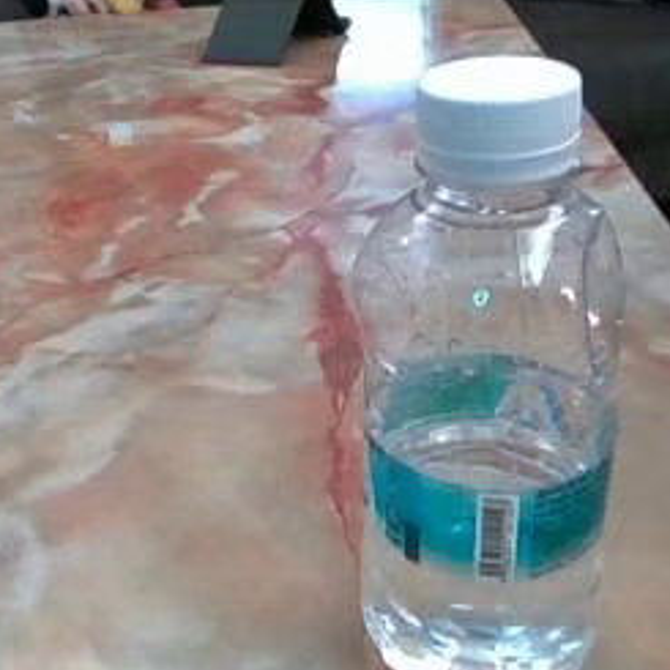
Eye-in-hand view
width of the white cap in scene - 0.028 metres
the white cap at [496, 121] distance from the bottle at [490, 288] - 0.031 metres
